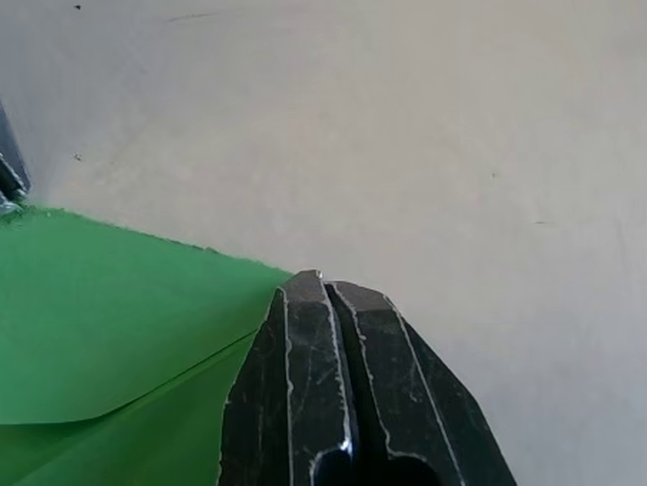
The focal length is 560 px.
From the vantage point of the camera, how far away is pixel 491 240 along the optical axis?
120mm

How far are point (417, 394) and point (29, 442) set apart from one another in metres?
0.06

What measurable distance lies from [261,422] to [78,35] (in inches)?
4.14

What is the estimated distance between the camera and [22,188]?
0.10 m

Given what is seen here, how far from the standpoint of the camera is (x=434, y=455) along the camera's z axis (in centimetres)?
6.0

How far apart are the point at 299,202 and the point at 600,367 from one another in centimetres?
6.6

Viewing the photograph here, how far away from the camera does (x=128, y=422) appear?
3.38 inches

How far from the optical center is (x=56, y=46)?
12.2 centimetres

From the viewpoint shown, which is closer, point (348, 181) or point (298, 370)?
point (298, 370)

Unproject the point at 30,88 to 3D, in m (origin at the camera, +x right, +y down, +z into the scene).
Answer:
(-0.063, -0.034, 0.116)

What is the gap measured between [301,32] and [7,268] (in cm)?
8.7

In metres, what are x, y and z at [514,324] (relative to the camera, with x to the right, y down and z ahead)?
(0.037, 0.016, 0.111)

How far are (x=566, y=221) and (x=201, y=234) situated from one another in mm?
79

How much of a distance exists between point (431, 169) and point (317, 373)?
72mm

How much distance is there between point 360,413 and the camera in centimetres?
6.5

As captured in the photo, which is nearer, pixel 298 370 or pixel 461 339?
pixel 298 370

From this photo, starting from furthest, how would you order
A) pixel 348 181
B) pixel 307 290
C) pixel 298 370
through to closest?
pixel 348 181 → pixel 307 290 → pixel 298 370

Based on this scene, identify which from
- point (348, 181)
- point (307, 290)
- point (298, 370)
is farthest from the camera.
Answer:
point (348, 181)

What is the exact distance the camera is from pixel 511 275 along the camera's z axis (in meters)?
0.12

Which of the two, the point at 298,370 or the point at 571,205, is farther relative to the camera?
the point at 571,205

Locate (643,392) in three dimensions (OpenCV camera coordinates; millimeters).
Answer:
(60, 28, 109)

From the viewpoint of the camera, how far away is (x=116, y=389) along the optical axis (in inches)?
3.48

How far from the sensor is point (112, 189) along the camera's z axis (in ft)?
0.36
